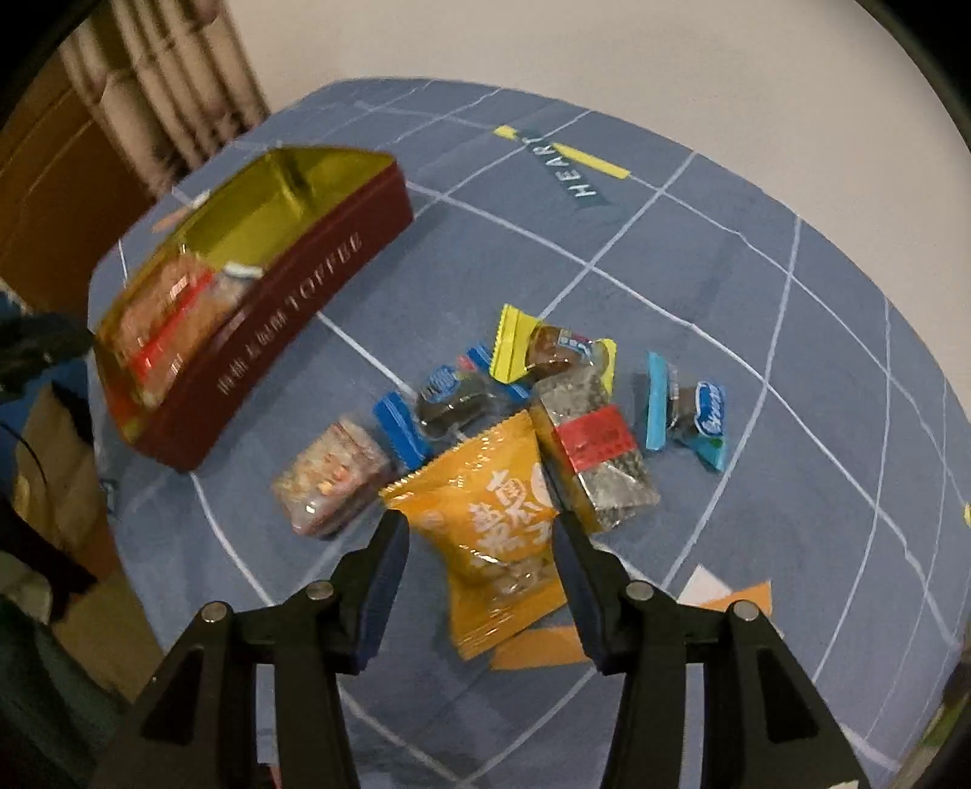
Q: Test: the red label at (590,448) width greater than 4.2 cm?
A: No
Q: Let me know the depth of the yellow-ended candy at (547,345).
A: 15.8 cm
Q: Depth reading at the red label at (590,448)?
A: 12.7 cm
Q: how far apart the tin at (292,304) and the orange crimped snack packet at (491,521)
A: 15.9 cm
